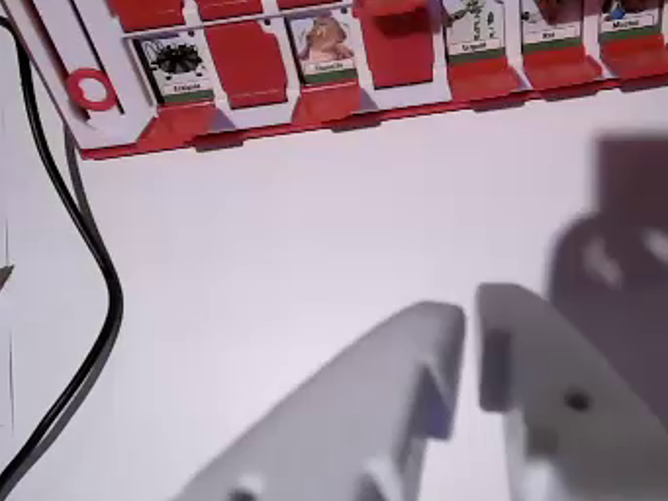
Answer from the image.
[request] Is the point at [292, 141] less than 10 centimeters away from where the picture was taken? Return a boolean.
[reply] false
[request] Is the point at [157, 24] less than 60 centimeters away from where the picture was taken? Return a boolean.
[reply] true
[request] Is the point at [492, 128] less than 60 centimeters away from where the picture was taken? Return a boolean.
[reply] true
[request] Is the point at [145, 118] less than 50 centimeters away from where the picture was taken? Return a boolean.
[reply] true
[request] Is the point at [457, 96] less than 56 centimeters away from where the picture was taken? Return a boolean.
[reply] true
